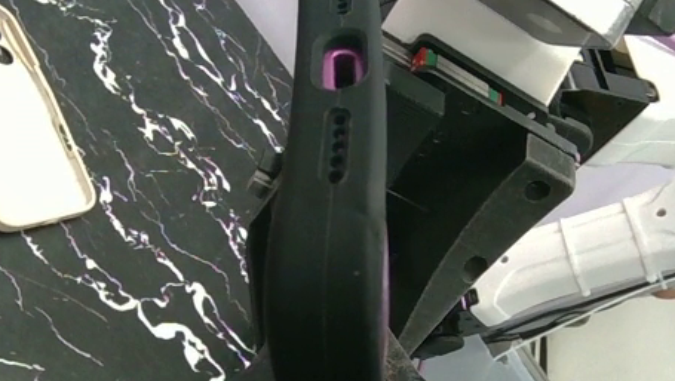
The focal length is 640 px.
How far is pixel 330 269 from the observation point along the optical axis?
63 mm

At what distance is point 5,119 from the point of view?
0.413 metres

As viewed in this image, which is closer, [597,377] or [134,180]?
[134,180]

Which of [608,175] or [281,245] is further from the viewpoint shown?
[608,175]

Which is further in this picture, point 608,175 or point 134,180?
point 608,175

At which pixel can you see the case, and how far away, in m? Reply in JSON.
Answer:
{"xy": [325, 184], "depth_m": 0.070}

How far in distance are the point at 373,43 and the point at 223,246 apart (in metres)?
0.458

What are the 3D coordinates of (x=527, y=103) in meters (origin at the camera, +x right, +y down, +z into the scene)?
(0.058, -0.026, 0.198)

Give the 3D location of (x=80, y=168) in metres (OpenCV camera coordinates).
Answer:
(-0.172, -0.014, 0.437)

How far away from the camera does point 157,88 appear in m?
0.549

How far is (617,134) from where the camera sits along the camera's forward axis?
315 mm

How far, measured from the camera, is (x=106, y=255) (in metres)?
0.432

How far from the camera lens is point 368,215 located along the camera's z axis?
0.067 metres

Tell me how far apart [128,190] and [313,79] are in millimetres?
419

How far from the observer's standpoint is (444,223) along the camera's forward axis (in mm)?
211

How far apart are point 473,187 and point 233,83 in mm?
473

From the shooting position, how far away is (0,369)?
0.343 metres
